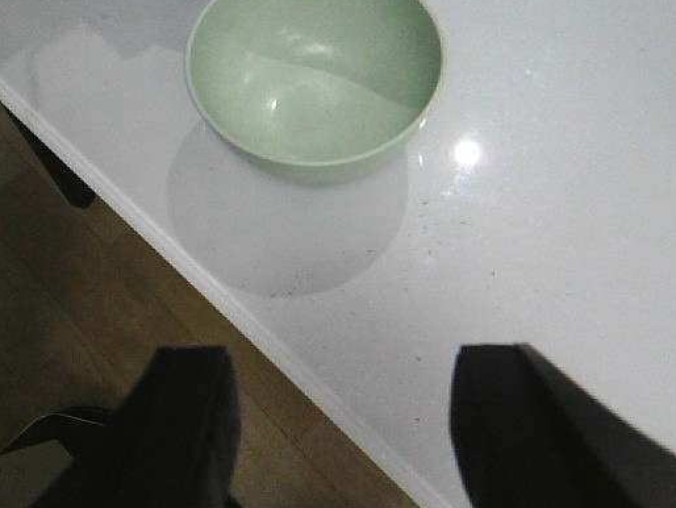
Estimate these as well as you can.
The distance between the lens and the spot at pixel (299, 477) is 40.3 in.
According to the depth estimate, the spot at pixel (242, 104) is 14.3 in from the camera.
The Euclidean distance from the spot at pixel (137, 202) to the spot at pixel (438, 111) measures 7.2 in.
